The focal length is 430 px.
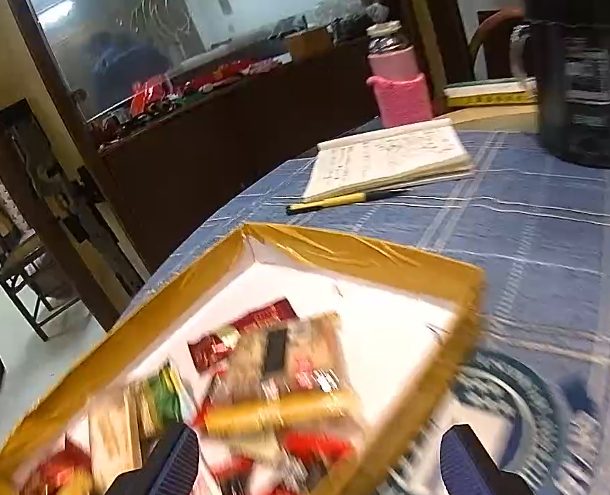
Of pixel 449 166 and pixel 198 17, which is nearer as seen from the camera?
pixel 449 166

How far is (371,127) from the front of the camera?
2.419 feet

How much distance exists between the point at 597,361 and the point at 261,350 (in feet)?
0.68

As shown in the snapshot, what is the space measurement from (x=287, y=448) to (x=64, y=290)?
2598mm

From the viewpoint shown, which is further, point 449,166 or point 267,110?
point 267,110

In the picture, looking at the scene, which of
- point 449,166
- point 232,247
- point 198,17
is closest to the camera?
point 232,247

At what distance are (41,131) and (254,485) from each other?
52.59 inches

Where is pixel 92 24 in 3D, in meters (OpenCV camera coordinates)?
(-0.666, -0.739, 1.131)

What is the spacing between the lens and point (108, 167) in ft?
3.97

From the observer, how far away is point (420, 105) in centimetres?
63.7

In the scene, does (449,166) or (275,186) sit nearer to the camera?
(449,166)

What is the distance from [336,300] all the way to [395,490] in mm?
161

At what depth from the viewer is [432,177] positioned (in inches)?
17.74

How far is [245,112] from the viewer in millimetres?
1357

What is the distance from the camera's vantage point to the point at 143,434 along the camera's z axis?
0.795 feet

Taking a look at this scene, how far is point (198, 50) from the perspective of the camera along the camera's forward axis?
54.29 inches

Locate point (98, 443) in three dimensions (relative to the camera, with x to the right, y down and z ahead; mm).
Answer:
(-134, 120, 235)

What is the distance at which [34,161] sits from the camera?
1.13 m

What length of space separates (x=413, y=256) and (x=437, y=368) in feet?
0.30

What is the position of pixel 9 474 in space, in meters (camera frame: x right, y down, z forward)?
(-0.228, 0.160, 0.238)

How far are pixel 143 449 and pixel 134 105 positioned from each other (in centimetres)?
131.7

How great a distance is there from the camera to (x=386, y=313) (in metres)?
0.30

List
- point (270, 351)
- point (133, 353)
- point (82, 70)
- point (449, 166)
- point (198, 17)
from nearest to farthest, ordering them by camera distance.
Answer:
point (270, 351)
point (133, 353)
point (449, 166)
point (82, 70)
point (198, 17)
